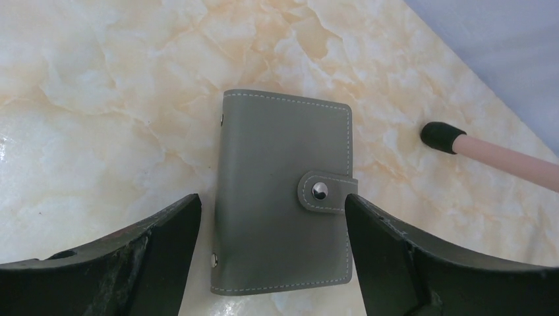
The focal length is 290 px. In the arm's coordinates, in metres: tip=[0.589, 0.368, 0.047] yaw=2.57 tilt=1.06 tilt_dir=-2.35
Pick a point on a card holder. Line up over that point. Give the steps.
Card holder: at (286, 182)
Going straight down, the gripper lands at: (272, 199)
Offset right in the picture ≈ 0.008 m
Offset up in the picture ≈ 0.009 m
Picture right, in the arm's axes = (cos(yaw), sin(yaw)) = (cos(2.57), sin(2.57)) = (-0.841, 0.541)
Picture up, in the arm's axes = (-sin(yaw), cos(yaw)) = (-0.541, -0.841)
Move = offset right × picture right + offset up × picture up = 0.008 × (-0.841, 0.541) + 0.009 × (-0.541, -0.841) = (-0.012, -0.003) m
Target = tip + move = (0.589, 0.368) + (-0.012, -0.003) = (0.577, 0.365) m
Distance to move = √((-0.012)² + (-0.003)²) = 0.012 m
Lined up before the move (within 0.02 m)? 0.012 < 0.02, so yes
